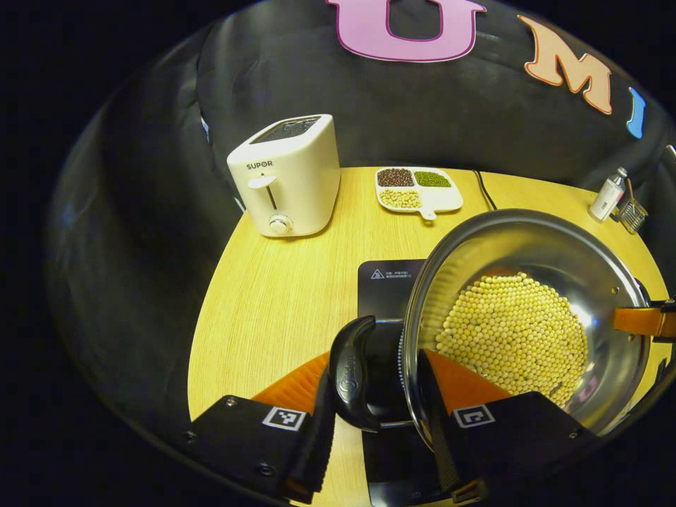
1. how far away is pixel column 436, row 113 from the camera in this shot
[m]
Pixel column 436, row 113 sits about 0.342 m away.
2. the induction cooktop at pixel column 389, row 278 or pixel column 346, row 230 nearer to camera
Should be the induction cooktop at pixel column 389, row 278.
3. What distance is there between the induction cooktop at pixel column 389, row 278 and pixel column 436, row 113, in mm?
Straight line: 401 mm.
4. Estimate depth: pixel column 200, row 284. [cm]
51.4 cm from the camera.
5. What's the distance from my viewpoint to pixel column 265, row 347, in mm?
Somewhere near 242 mm.
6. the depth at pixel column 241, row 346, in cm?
That's 24.6 cm.
